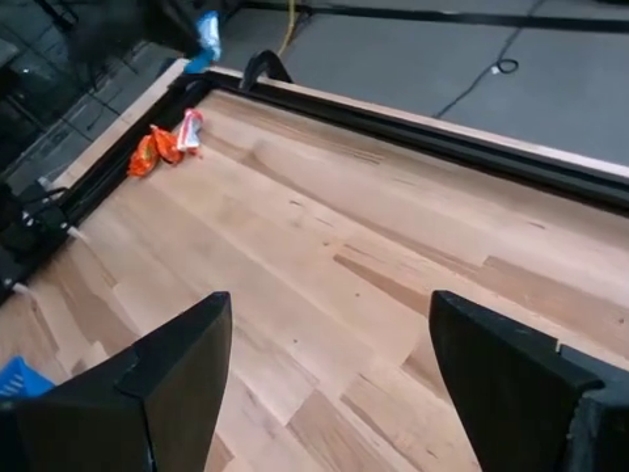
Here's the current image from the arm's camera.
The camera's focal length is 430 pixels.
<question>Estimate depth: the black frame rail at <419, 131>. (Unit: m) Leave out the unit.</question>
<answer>0.430</answer>
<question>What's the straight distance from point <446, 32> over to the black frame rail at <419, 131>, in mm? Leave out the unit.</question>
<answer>1782</answer>
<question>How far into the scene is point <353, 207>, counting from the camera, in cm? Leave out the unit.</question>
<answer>42.6</answer>
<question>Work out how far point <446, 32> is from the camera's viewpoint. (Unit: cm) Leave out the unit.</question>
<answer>193.7</answer>
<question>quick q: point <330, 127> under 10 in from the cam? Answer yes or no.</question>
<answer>No.</answer>
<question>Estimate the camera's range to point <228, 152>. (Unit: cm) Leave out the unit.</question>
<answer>56.7</answer>
